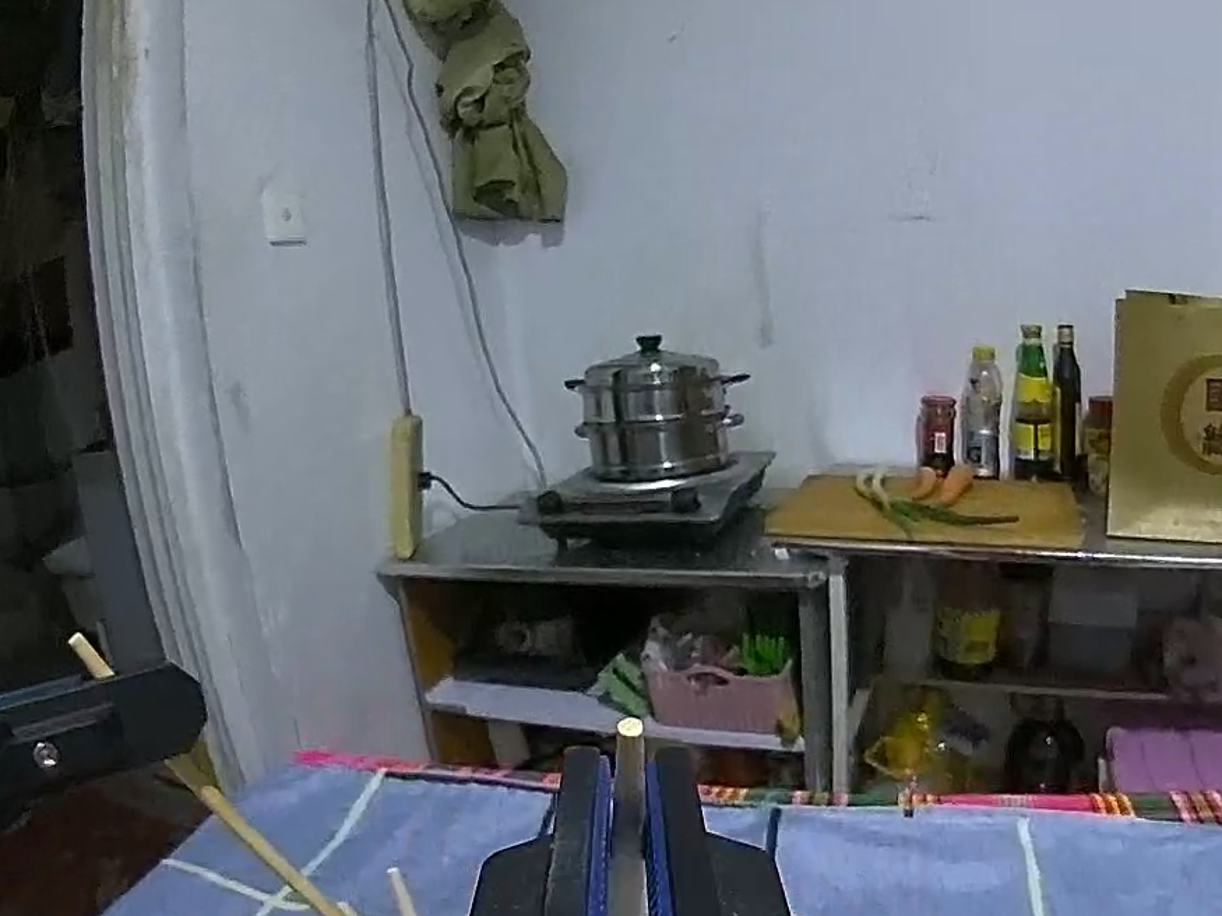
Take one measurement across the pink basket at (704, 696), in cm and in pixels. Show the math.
Physical size: about 22.7 cm
Opposite edges: (649, 702), (796, 697)
Apparent size = sqrt((796 - 649)^2 + (702 - 697)^2) = 147 px
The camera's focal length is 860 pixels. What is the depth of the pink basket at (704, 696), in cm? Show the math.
Depth = focal length * physical size / apparent size = 860 * 22.7 / 147 = 132.8 cm
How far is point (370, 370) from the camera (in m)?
1.37
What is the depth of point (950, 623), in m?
1.40
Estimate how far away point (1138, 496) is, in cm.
96.4
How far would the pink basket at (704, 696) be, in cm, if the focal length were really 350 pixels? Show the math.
Depth = focal length * physical size / apparent size = 350 * 22.7 / 147 = 54.0 cm
